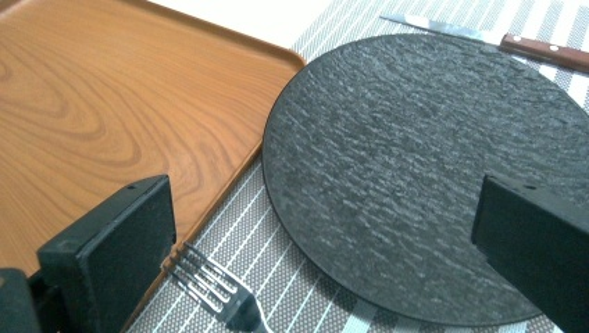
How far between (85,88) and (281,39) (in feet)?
0.60

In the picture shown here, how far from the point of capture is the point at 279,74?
26.0 centimetres

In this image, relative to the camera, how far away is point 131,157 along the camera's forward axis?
22.8cm

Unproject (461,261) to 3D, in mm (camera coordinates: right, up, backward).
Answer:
(89, -51, -159)

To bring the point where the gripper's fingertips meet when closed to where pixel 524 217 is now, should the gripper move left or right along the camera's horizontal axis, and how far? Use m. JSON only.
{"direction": "right", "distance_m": 0.047}

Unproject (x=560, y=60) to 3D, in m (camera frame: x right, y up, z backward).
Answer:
(0.211, 0.084, -0.237)

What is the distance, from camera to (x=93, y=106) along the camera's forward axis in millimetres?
258

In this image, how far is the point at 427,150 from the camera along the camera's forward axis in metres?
0.20

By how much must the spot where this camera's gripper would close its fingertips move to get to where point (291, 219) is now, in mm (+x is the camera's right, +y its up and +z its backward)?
(-10, -24, -59)

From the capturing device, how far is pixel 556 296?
2.60 inches

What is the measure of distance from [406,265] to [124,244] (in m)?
0.14

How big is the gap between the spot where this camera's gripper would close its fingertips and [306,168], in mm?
79

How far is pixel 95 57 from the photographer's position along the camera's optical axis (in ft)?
0.95

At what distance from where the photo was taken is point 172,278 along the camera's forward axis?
0.599ft

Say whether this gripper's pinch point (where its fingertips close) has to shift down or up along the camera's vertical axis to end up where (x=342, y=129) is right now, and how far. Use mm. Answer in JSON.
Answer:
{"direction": "up", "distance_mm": 32}

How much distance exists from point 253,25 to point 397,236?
24.3 cm

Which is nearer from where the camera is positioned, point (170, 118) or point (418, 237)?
point (418, 237)

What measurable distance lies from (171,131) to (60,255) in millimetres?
198

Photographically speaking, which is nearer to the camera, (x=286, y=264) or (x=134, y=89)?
(x=286, y=264)

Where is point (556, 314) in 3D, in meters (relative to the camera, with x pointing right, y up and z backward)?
(0.058, -0.033, -0.066)

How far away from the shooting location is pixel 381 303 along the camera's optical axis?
14.6cm

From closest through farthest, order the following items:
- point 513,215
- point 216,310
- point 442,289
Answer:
point 513,215 → point 442,289 → point 216,310

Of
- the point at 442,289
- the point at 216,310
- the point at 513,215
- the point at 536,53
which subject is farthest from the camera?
the point at 536,53

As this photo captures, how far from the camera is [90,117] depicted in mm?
252

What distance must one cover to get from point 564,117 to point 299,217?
183 millimetres

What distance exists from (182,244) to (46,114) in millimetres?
186

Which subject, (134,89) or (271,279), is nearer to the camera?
(271,279)
